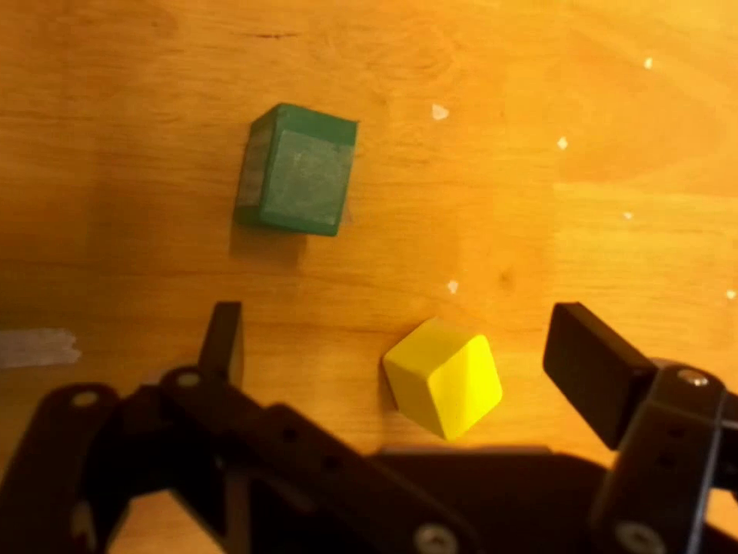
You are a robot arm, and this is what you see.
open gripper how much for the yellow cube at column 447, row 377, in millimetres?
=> That'd be about 48 millimetres.
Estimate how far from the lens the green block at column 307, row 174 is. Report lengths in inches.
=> Around 7.5 inches.
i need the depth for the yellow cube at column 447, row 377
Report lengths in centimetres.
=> Roughly 21.8 centimetres.
